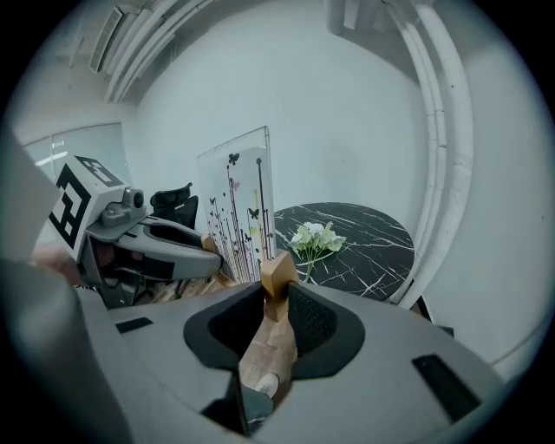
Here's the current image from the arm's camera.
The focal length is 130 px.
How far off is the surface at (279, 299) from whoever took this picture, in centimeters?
10.4
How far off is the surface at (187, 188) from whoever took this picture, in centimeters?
97.3
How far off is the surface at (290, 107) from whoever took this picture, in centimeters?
73.5
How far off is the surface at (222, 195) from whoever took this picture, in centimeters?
11.7
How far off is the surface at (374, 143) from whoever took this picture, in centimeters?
65.5
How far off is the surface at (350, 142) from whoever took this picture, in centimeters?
70.9
